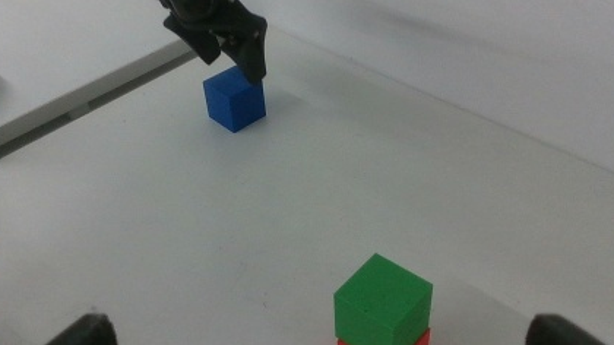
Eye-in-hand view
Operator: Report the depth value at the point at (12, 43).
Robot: 949 millimeters
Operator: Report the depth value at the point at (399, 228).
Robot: 661 millimeters
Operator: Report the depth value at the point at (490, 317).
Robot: 577 millimeters
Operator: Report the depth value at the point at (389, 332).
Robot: 441 millimeters
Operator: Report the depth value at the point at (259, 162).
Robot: 742 millimeters
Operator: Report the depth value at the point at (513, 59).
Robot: 708 millimeters
